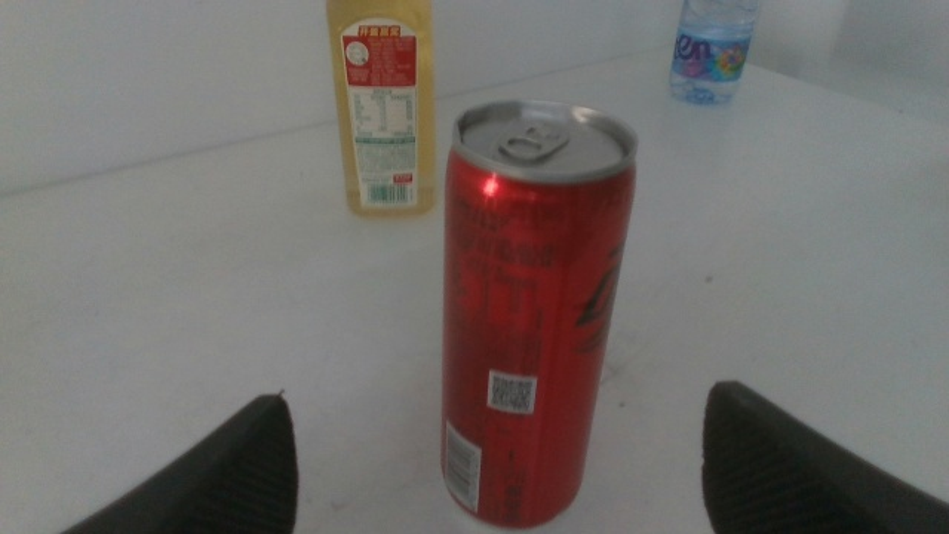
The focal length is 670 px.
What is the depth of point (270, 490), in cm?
10.7
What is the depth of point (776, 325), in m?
0.363
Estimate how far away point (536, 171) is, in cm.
17.7
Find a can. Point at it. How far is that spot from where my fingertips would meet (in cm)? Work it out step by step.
Where the fingertips would meet: pixel (497, 442), depth ≈ 11.9 cm
Can: pixel (534, 319), depth ≈ 19.7 cm
Forward = object depth - fingertip depth = 19.7 - 11.9 = 7.8 cm
Right of the fingertips ≈ 1.4 cm
Down from the fingertips ≈ -1.6 cm
Total distance = sqrt(forward^2 + right^2 + down^2) = sqrt(7.8^2 + 1.4^2 + (-1.6)^2) = 8.1 cm
